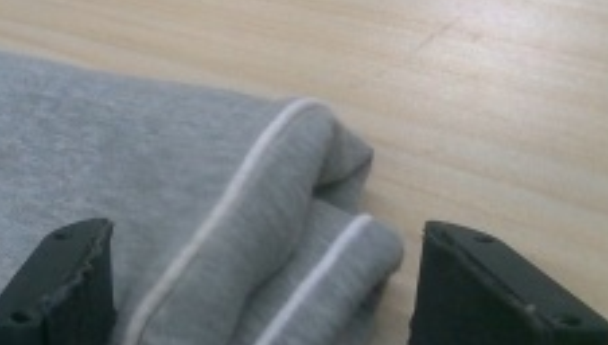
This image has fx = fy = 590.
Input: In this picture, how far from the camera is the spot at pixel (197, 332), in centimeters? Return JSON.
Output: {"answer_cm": 9.1}
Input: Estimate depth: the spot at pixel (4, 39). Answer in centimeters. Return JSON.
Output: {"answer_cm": 19.1}
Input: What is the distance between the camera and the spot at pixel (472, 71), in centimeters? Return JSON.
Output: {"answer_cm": 16.8}
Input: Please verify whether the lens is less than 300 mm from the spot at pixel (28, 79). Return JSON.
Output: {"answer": true}
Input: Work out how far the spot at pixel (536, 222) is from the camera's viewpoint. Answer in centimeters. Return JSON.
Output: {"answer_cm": 13.9}
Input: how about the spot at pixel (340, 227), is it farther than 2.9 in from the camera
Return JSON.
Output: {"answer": true}
